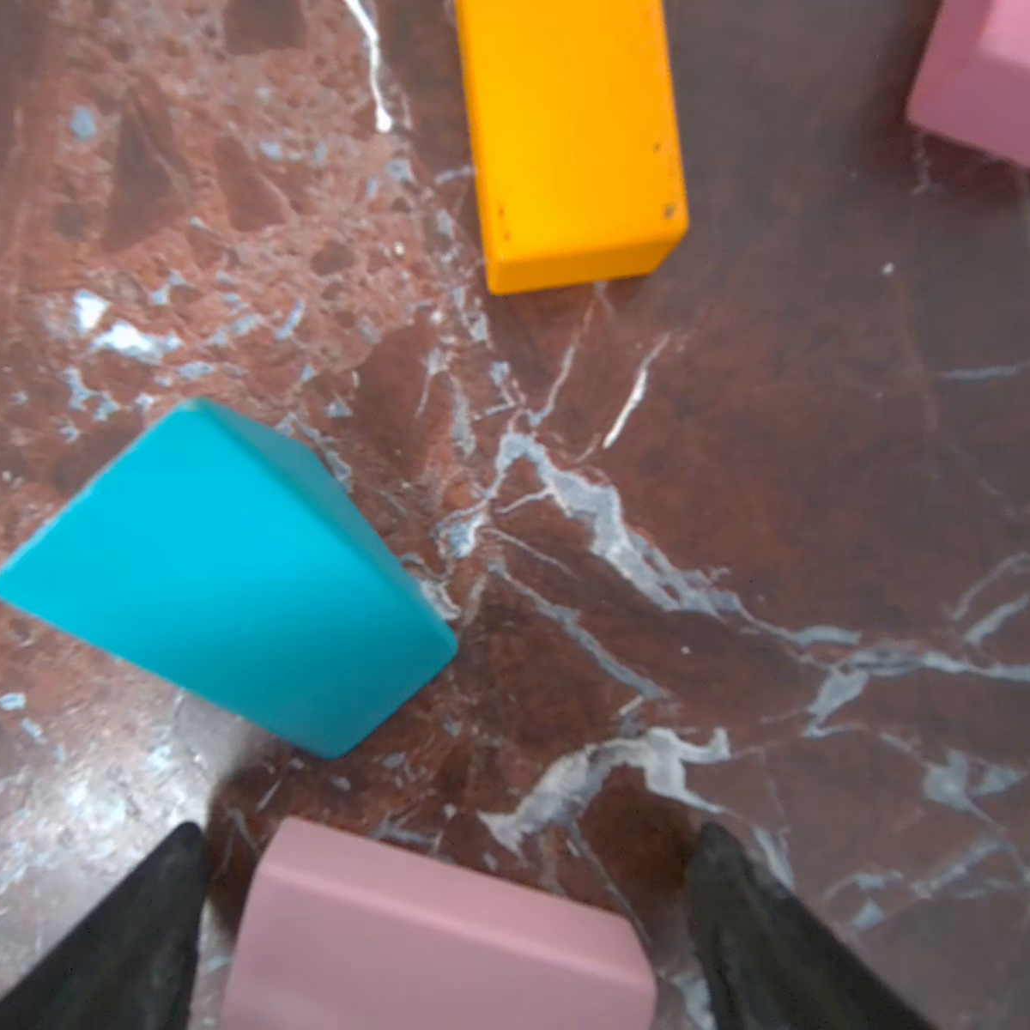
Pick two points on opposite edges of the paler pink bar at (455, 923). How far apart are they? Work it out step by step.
Actual span: about 6.2 cm
Endpoints: (239, 923), (630, 923)
Span in pixels = 630 - 239 = 391 px
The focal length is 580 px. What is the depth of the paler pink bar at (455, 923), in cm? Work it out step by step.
Depth = focal length * actual span / span in pixels = 580 * 6.2 / 391 = 9.2 cm
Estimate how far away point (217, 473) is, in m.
0.064
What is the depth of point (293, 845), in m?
0.091
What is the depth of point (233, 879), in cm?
9.9
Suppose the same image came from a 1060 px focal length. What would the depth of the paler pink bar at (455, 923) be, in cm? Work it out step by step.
Depth = focal length * actual span / span in pixels = 1060 * 6.2 / 391 = 16.8 cm
